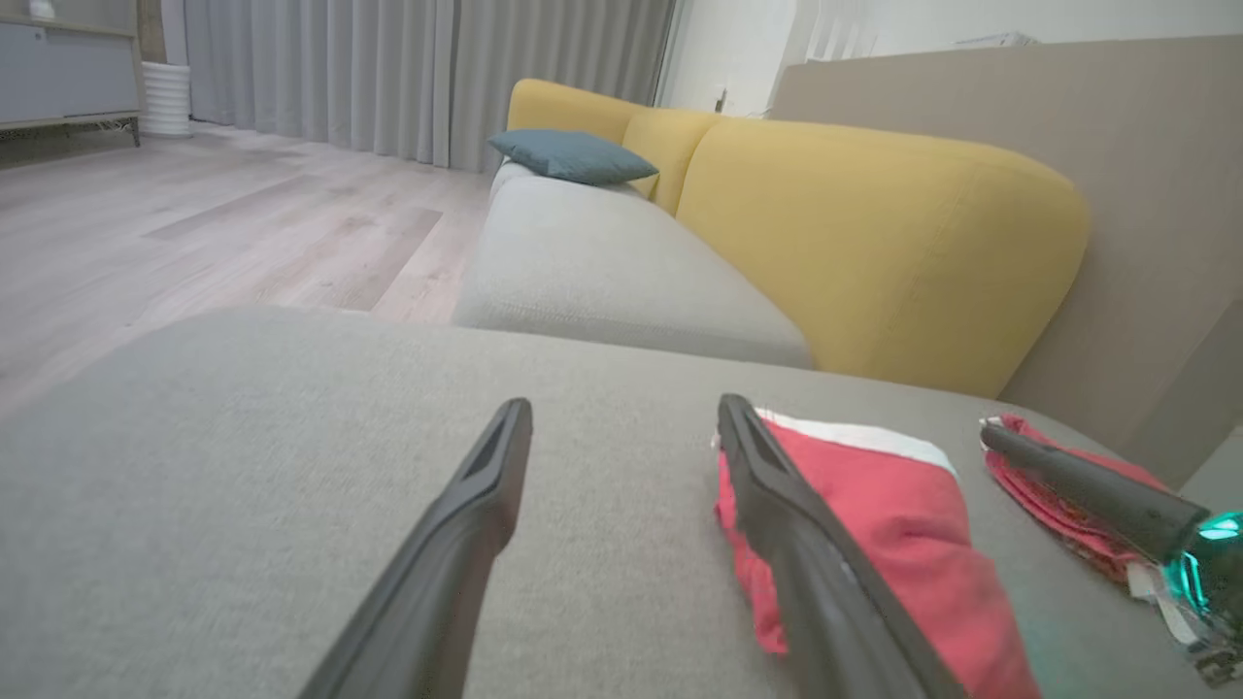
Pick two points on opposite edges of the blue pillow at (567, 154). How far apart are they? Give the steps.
True span: about 65.2 cm
Edge pixels: (490, 139), (656, 172)
Apparent span = sqrt((656 - 490)^2 + (172 - 139)^2) = 169 px
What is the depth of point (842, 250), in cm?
79.9
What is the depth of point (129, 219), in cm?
139.7
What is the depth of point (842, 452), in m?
0.28
